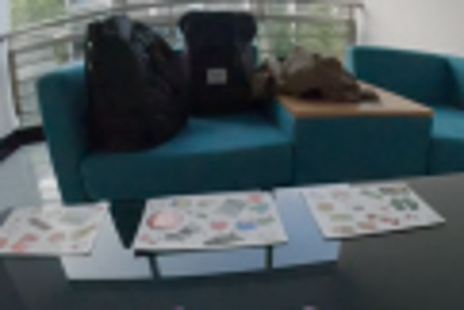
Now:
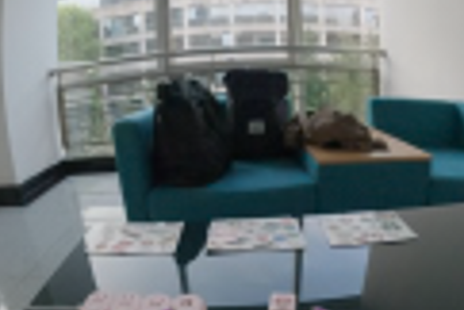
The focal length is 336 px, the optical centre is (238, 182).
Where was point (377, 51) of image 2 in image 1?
[354, 3]
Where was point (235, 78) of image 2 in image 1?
[192, 22]
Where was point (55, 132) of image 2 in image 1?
[8, 100]
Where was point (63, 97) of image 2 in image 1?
[14, 63]
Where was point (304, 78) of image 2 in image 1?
[273, 31]
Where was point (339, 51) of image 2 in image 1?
[311, 3]
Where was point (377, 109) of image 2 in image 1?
[360, 58]
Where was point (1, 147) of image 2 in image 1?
out of view
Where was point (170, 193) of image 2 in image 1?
[108, 160]
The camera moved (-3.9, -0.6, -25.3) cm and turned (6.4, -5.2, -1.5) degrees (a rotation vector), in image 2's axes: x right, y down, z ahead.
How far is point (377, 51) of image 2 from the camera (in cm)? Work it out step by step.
Same point in image 1: (354, 3)
Lens distortion: too large to triangulate
Estimated depth ≈ 283.0 cm
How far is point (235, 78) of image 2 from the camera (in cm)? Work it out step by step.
Same point in image 1: (192, 22)
Lens distortion: too large to triangulate
Estimated depth ≈ 154.1 cm
